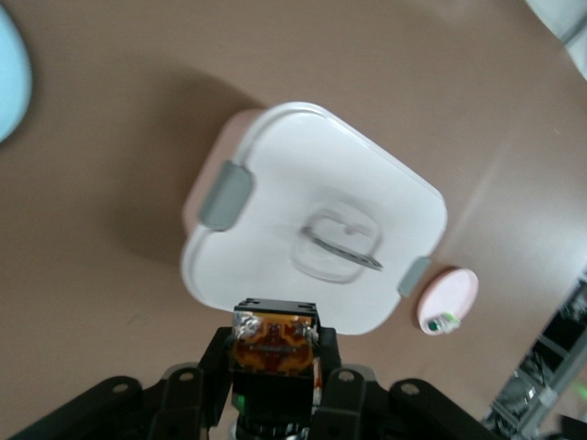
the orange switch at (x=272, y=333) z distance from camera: 142 millimetres.
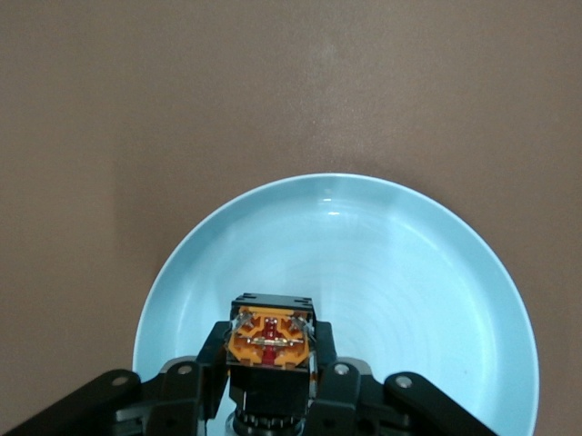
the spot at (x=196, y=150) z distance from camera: 183 millimetres.
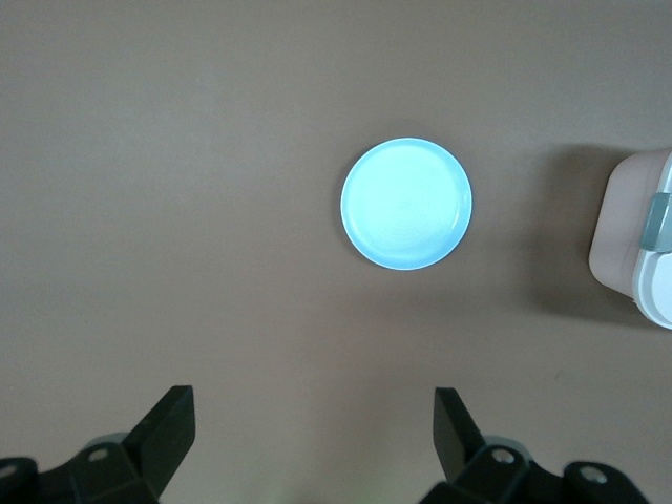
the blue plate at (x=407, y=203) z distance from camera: 585 millimetres.
